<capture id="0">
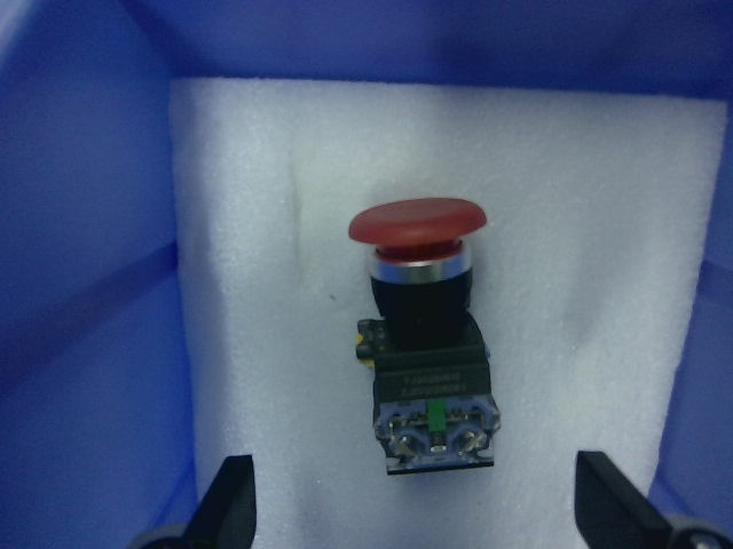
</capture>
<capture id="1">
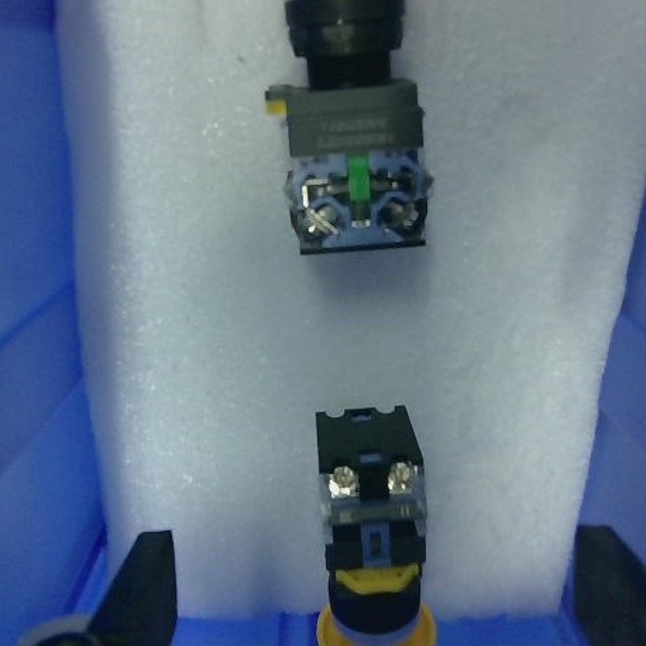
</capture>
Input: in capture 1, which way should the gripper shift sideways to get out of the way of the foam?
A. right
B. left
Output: A.
